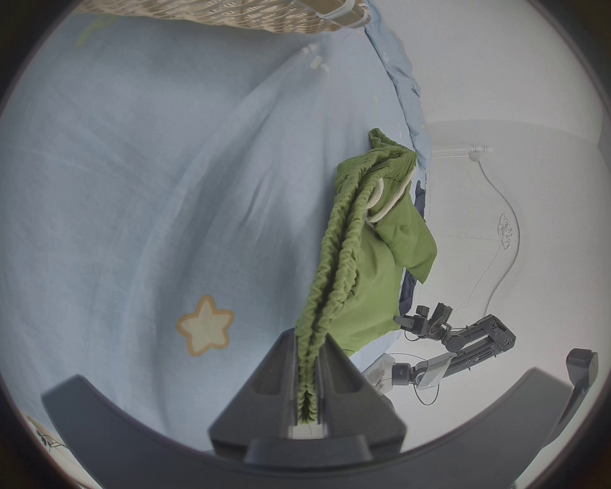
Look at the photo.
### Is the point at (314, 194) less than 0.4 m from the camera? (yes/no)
Yes.

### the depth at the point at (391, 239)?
I'd estimate 0.218 m.

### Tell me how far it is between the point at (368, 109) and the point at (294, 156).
Around 0.221 m.

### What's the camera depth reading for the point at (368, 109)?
Around 0.223 m.

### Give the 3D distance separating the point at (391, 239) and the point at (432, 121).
Just about 1.962 m.

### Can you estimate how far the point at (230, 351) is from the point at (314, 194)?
roughly 0.139 m

